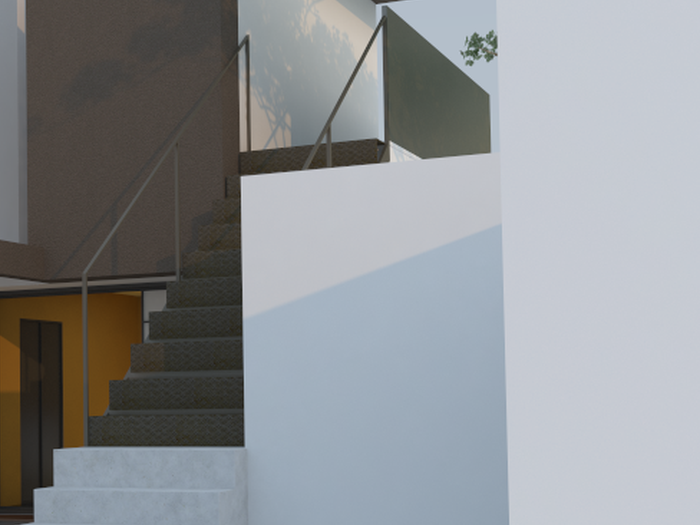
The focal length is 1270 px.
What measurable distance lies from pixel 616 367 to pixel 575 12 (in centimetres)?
66

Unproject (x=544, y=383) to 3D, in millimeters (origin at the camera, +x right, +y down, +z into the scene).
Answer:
(358, 225, 2349)

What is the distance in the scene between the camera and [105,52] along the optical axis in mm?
9981

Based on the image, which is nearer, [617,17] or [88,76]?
[617,17]

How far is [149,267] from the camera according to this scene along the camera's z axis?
967 centimetres

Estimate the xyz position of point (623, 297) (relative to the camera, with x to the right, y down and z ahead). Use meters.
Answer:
(0.49, 0.06, 2.31)

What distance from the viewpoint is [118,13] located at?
9972mm

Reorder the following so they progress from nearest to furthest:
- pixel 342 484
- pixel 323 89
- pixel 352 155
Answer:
pixel 342 484
pixel 352 155
pixel 323 89

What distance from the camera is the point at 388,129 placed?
958cm

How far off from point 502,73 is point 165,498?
4.71m

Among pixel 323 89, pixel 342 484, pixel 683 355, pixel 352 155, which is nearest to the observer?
pixel 683 355

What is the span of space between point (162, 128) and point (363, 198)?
3354 mm

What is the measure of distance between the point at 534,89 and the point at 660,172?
0.28 m

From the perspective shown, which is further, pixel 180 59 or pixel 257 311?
pixel 180 59

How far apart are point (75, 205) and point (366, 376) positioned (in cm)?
408

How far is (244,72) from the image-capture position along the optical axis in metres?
10.0

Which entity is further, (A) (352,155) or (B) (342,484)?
(A) (352,155)

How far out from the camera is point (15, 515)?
1056 centimetres

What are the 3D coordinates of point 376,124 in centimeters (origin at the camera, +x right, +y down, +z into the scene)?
(26, -140, 1298)

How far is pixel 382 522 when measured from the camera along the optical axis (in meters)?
6.62

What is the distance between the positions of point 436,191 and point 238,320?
1929mm

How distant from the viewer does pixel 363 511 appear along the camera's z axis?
21.8 feet

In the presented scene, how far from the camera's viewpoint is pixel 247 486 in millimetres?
6898
